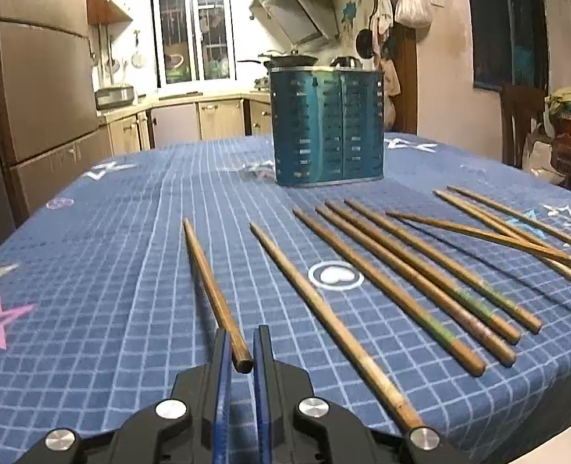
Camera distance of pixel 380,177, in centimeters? I'd estimate 45.9 cm.
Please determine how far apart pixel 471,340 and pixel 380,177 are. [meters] It's about 0.319 m.
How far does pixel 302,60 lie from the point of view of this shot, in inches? 85.3 in.
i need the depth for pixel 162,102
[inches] 111.2 in, roughly.
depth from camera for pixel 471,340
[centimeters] It's about 16.8 cm away.
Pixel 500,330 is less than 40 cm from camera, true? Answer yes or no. yes
